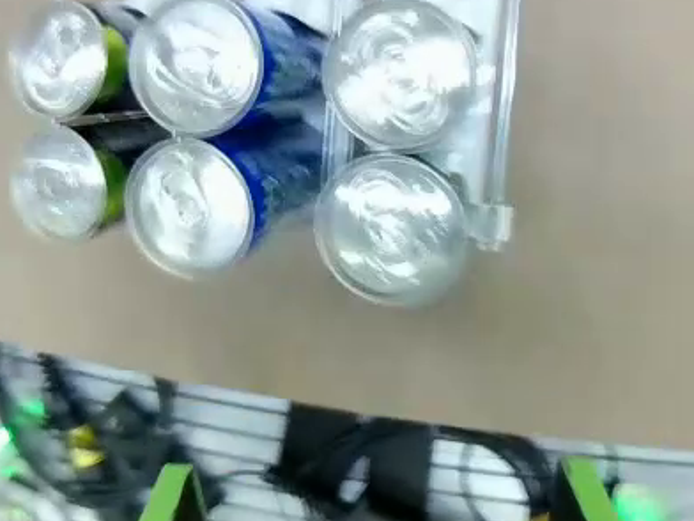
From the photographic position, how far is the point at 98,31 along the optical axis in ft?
0.787

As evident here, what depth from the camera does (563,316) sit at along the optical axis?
35.6cm

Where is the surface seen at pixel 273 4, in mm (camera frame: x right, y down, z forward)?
(-42, -142, 338)

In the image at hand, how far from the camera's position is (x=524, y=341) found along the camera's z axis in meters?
0.365

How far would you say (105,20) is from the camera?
24.6cm

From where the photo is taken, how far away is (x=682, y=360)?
0.348 meters

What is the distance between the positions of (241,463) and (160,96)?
46.7 centimetres

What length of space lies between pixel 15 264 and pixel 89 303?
0.070 metres

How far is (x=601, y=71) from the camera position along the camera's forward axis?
0.318 metres

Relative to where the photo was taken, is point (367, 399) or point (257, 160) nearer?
point (257, 160)

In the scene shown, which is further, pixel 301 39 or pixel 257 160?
pixel 301 39

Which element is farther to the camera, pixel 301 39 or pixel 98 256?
pixel 98 256

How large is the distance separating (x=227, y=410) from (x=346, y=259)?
16.43 inches

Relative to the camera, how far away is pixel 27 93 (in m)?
0.251

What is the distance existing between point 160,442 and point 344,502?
0.188m

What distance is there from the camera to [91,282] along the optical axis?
41.7 centimetres

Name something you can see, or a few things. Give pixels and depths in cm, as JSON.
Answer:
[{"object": "can tops", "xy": [206, 124], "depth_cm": 22.0}]

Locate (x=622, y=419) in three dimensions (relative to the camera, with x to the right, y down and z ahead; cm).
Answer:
(17.0, 9.8, 36.5)
